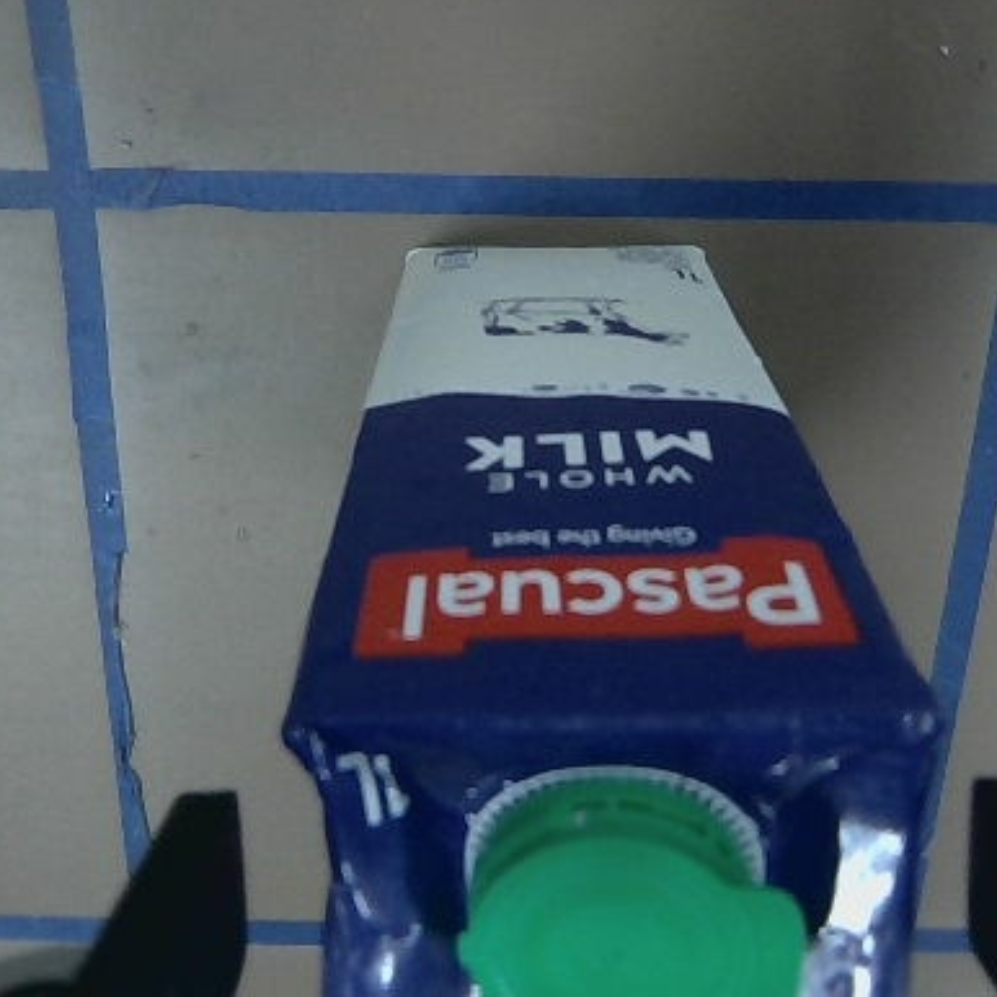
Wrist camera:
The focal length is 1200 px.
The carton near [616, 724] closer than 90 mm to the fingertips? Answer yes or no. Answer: Yes.
